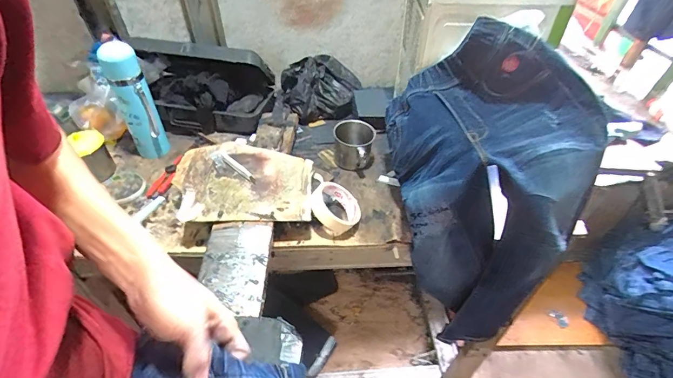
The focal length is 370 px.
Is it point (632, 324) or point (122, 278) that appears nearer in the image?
point (122, 278)

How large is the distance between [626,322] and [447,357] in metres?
0.66

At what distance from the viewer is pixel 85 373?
367 millimetres

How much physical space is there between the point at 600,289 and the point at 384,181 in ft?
3.94

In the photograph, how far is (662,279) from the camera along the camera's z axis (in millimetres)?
1269

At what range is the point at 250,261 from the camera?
1.809ft

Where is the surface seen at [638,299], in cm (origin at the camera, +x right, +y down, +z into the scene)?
(105.5, 38.8, 129.7)

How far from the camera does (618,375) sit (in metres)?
1.30

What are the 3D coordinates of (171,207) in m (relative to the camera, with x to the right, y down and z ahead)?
(-0.312, 0.035, 0.701)

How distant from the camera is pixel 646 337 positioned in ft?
4.18

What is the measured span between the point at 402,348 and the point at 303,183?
0.92 m

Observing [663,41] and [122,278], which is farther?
[663,41]

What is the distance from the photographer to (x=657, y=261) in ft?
4.45

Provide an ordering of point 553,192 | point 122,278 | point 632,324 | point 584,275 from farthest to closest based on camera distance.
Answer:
point 584,275 > point 632,324 > point 553,192 > point 122,278

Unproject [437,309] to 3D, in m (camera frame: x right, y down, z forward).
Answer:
(0.386, 0.460, 1.413)

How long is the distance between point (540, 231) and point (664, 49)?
164.1 cm

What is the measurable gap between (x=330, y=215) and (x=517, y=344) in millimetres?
1122

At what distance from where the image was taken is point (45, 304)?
315 mm

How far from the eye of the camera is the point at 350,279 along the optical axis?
4.940 feet

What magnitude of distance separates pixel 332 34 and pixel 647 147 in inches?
51.93

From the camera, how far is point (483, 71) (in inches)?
23.01

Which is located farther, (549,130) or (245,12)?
(245,12)

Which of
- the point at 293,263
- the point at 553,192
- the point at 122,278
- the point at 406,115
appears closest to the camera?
the point at 122,278
